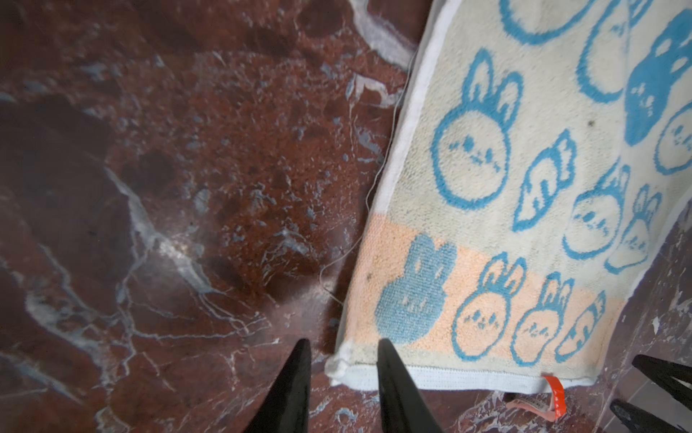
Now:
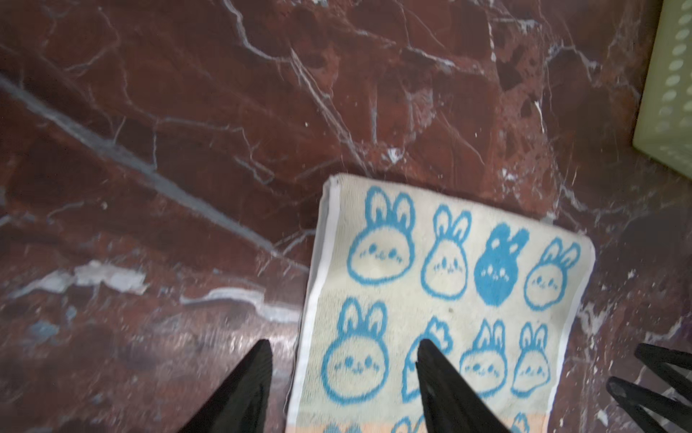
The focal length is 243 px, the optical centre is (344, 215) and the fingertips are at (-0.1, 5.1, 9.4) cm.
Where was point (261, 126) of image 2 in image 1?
out of view
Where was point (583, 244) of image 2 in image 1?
out of view
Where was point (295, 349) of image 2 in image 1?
[397, 105]
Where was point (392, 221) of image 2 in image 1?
out of view
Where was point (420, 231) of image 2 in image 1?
out of view
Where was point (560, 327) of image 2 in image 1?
[671, 205]
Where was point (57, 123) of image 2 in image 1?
out of view
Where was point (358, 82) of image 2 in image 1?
out of view
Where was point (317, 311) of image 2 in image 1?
[443, 48]
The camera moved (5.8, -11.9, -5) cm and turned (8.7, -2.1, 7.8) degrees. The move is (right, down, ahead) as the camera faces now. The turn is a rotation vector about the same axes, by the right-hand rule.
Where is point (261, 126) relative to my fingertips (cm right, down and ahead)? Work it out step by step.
In image 1: out of view, so can't triangulate
Depth by eye ~ 15.0 cm
Right of the camera ~ -5.1 cm
Down from the camera ~ -5.1 cm
From the fingertips = (right, down, depth) - fingertips = (-5.1, -5.1, 15.0) - (-0.1, 5.1, 9.4) = (-5.0, -10.2, 5.6) cm
Between the fingers? no
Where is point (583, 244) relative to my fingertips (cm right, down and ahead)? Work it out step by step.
In image 1: out of view, so can't triangulate
Depth by eye ~ 22.3 cm
Right of the camera ~ 22.0 cm
Down from the camera ~ 2.5 cm
From the fingertips = (right, down, depth) - fingertips = (22.0, 2.5, 22.3) - (-0.1, 5.1, 9.4) = (22.1, -2.6, 12.9) cm
Between the fingers? no
